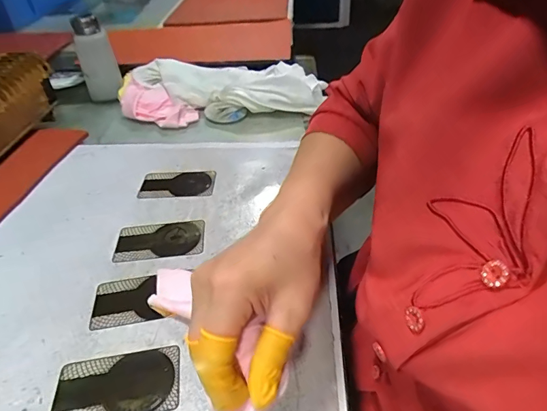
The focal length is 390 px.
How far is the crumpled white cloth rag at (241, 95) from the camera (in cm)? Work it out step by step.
Opposite edges: (133, 79), (327, 85)
Physical size ≈ 30.6 cm
Size in pixels = √((327 - 133)² + (85 - 79)²) = 194 px
Distance = focal length × physical size / size in pixels = 390 × 30.6 / 194 = 61.5 cm
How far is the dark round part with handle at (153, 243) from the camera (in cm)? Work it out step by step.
Opposite edges: (116, 245), (202, 236)
Physical size ≈ 8.6 cm
Size in pixels = √((202 - 116)² + (245 - 236)²) = 86 px
Distance = focal length × physical size / size in pixels = 390 × 8.6 / 86 = 39.0 cm
